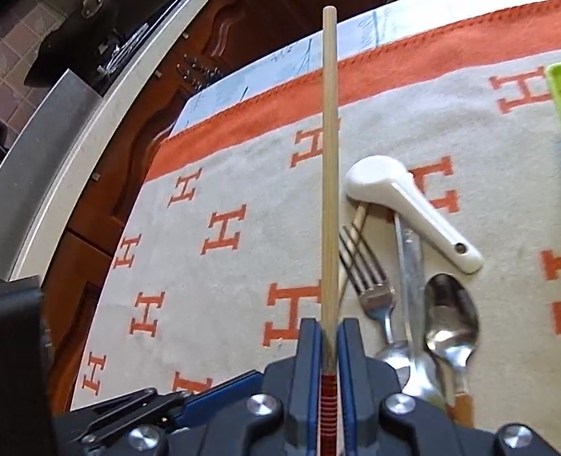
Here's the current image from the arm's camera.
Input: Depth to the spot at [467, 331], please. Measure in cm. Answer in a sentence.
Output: Seen from the camera, the spot at [467, 331] lies at a depth of 16cm.
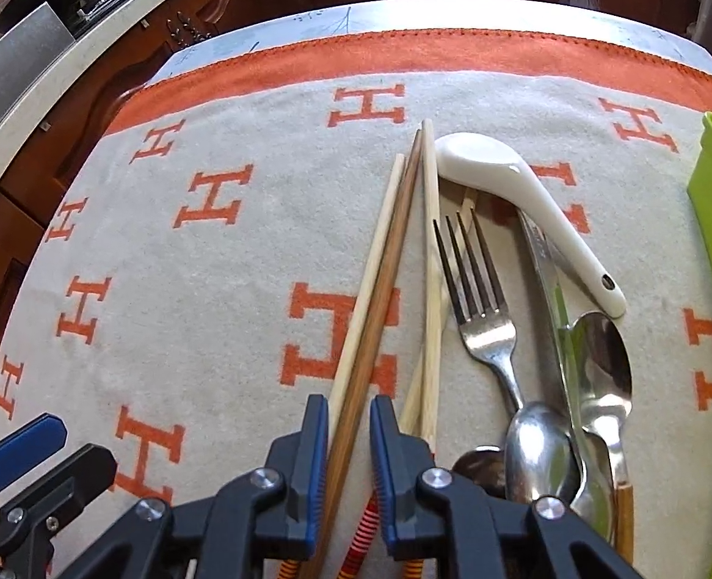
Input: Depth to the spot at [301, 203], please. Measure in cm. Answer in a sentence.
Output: Seen from the camera, the spot at [301, 203] lies at a depth of 18cm.
